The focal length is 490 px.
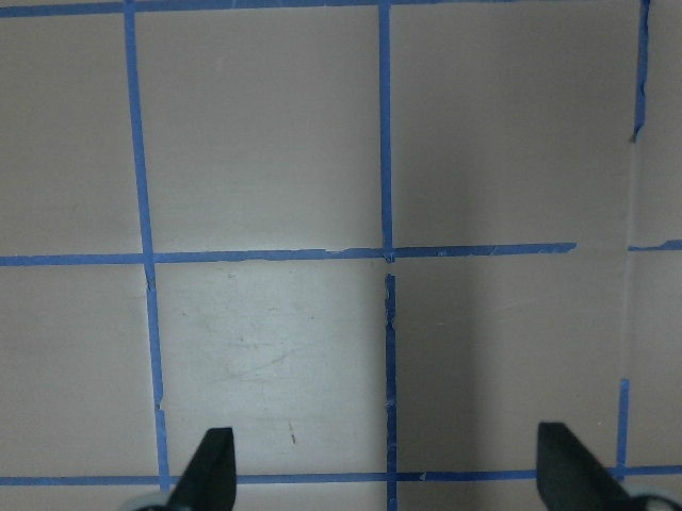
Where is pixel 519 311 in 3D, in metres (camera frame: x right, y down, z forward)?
(0.177, 0.054, 0.499)

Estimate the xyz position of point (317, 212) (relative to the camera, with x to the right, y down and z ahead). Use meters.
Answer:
(-0.027, -0.045, 0.488)

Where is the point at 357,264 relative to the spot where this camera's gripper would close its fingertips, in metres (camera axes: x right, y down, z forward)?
(0.001, -0.051, 0.334)

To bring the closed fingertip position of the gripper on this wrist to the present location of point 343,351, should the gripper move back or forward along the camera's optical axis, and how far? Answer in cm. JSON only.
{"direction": "forward", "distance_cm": 34.5}

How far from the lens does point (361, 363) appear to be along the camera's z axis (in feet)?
1.662

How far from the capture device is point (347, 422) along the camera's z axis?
1.688 ft

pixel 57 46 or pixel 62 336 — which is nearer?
pixel 57 46

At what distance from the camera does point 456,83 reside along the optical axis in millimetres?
472

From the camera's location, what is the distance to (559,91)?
1.550 ft

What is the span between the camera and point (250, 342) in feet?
1.654

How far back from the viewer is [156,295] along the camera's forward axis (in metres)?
0.499

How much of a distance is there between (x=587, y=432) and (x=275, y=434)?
326 millimetres

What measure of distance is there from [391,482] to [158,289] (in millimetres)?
316

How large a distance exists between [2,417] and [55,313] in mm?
130

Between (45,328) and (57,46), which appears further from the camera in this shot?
(45,328)

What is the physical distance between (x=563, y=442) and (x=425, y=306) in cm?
37.0

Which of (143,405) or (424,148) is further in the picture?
(143,405)

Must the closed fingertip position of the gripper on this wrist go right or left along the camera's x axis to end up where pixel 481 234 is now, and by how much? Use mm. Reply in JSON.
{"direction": "right", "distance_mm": 123}

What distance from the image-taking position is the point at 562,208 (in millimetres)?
486

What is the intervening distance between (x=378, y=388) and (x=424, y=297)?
0.105m

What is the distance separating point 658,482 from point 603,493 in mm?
530

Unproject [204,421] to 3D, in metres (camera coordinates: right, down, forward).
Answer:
(-0.146, 0.171, 0.515)

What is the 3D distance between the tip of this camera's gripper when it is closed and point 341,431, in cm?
37.7

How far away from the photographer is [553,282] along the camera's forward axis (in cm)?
49.5

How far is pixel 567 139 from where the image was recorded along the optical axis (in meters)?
0.478
